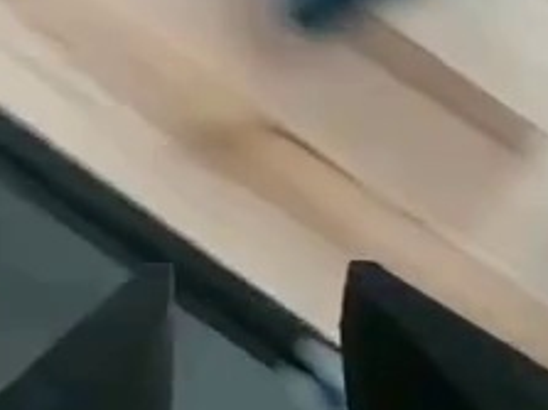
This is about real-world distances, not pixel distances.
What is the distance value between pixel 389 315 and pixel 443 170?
6.83 inches

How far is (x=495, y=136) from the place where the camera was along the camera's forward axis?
0.827ft

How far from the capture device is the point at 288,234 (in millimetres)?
265

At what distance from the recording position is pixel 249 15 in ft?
0.81

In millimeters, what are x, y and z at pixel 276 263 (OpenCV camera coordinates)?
(0, 19, 268)

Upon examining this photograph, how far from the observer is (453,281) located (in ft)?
0.87

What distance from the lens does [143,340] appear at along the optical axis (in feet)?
0.26

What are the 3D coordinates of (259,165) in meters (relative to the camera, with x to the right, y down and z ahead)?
(-0.006, -0.013, 0.260)

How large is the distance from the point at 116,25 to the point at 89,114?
3.1 centimetres

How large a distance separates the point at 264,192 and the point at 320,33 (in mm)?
54

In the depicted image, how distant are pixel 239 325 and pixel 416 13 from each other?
0.384 feet

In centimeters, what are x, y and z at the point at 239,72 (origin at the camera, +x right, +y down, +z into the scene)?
(-1.2, -4.2, 25.2)

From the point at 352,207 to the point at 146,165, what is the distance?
0.07 m

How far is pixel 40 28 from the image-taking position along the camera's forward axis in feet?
0.83

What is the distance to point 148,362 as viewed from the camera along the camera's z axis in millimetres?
76

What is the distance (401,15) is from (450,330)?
174 millimetres

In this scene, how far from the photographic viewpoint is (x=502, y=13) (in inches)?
9.53

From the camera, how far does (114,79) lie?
25.6 cm
